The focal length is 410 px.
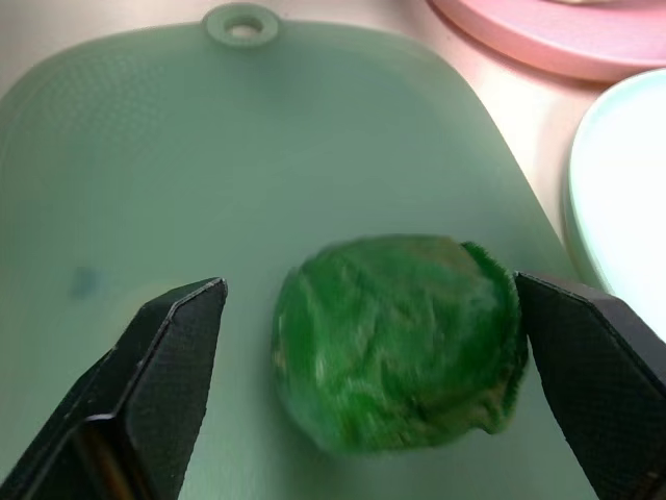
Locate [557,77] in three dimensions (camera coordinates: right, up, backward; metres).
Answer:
(0.119, 0.089, -0.210)

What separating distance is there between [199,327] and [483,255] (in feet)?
0.21

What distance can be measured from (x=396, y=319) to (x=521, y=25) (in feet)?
0.69

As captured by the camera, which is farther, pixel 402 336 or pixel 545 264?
pixel 545 264

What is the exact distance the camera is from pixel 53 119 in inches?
6.39

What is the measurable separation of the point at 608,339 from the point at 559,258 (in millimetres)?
101

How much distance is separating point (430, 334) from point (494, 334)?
1.5cm

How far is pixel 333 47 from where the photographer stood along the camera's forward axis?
0.20 meters

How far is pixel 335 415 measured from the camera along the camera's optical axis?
0.276ft

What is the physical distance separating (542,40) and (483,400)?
0.682 feet

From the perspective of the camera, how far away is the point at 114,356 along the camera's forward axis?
0.210 feet

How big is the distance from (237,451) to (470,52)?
215 millimetres

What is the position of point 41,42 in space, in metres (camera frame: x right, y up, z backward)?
(-0.129, 0.093, -0.182)

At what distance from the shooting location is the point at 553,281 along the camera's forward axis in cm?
8.3

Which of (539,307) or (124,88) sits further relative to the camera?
(124,88)

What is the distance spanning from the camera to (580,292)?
77mm

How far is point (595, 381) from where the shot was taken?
0.07 m

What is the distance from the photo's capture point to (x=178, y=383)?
0.07 meters

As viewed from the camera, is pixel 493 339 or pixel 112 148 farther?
pixel 112 148

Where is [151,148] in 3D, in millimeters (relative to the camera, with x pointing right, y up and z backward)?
(-70, 40, -161)

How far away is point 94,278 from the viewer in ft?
0.44
